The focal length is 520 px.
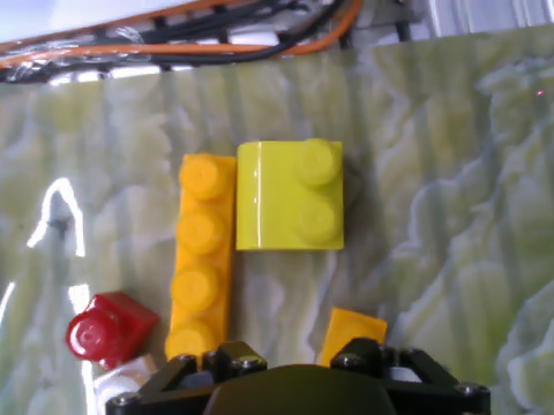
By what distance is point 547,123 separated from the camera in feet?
1.088

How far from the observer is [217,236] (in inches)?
11.60

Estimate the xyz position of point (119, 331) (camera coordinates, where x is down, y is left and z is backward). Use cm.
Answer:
(6.5, 8.2, -28.0)

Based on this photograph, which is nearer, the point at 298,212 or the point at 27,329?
the point at 298,212

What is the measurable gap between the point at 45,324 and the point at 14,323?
1.9 cm

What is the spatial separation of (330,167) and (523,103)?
0.500ft

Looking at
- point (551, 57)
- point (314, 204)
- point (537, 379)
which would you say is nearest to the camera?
point (314, 204)

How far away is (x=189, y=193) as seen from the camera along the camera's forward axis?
30.1cm

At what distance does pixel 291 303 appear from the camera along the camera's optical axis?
0.325 metres

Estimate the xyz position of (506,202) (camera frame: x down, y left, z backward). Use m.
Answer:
(-0.003, -0.147, -0.327)

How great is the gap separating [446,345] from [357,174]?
120 millimetres

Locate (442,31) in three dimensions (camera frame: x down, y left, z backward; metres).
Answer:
(-0.118, -0.111, -0.343)

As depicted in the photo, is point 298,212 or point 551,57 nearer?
point 298,212

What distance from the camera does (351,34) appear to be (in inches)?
13.57

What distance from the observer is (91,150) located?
1.117 feet

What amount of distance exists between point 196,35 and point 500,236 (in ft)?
0.775

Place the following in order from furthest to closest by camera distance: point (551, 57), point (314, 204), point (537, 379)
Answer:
point (551, 57), point (537, 379), point (314, 204)

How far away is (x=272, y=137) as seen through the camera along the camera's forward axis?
338 millimetres

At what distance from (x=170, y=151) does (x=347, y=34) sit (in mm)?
141

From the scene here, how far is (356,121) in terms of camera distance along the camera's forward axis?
13.26 inches

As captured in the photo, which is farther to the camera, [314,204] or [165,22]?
[165,22]

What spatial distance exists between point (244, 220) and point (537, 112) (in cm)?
20.4

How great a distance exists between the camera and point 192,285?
0.290 metres
